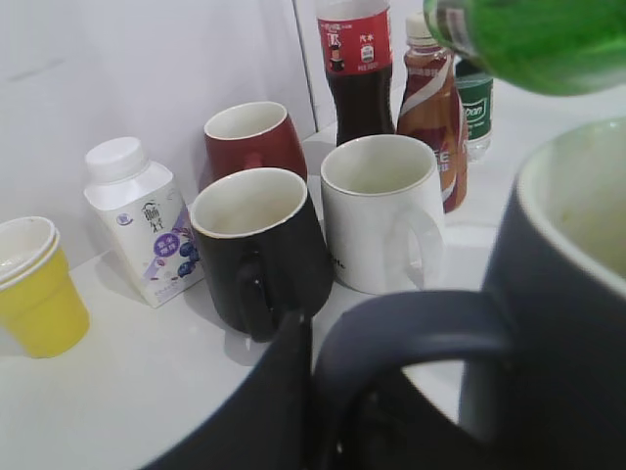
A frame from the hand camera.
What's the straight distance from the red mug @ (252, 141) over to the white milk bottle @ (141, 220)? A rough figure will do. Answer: ~122 millimeters
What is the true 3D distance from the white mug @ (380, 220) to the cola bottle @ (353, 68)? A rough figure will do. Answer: ~170 millimeters
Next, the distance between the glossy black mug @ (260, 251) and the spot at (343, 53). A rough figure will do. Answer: ~209 millimeters
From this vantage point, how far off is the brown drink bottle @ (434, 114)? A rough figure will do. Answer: ~384 millimeters
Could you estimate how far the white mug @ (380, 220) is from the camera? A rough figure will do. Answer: ~318 millimeters
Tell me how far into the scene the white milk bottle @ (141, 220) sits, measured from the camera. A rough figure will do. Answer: ~350 millimeters
